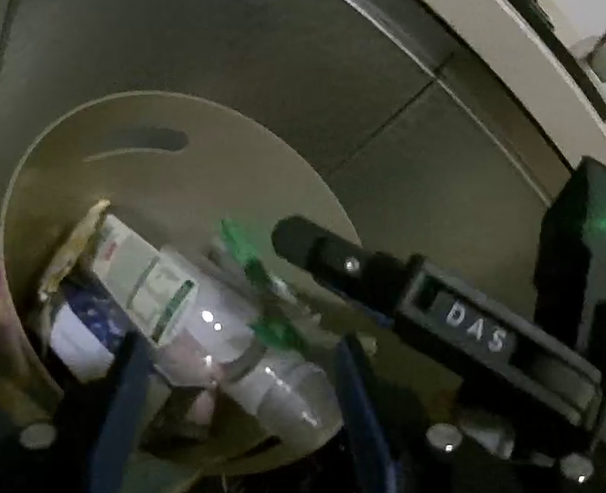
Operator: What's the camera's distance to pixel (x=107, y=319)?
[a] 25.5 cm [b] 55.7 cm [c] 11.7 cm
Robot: a
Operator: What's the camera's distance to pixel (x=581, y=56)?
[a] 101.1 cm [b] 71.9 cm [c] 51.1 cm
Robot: c
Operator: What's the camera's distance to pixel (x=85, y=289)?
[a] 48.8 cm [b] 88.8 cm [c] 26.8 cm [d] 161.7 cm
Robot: c
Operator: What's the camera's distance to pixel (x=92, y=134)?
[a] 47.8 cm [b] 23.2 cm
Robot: b
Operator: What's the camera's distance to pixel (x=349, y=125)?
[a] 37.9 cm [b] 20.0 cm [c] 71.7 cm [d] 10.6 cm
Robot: a
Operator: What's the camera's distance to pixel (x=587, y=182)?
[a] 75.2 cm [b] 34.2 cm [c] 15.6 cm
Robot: c
